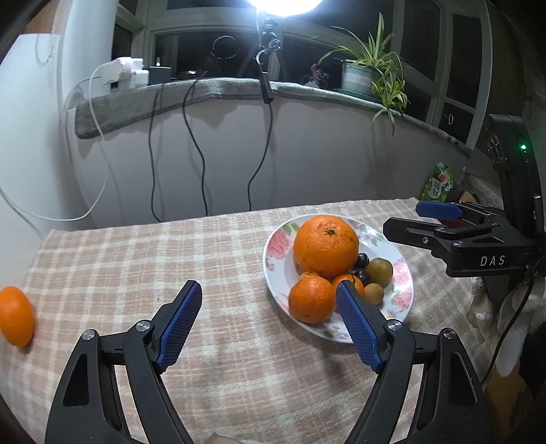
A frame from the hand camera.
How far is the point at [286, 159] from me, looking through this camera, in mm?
Its depth is about 479 millimeters.
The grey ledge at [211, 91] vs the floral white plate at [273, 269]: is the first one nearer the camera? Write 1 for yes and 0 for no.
0
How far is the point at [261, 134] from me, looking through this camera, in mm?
Estimated at 424 millimeters.
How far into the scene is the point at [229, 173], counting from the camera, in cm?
46 centimeters, roughly.
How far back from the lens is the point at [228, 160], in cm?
Maybe 44 centimeters.
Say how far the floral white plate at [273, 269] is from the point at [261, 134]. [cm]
About 33 centimeters.
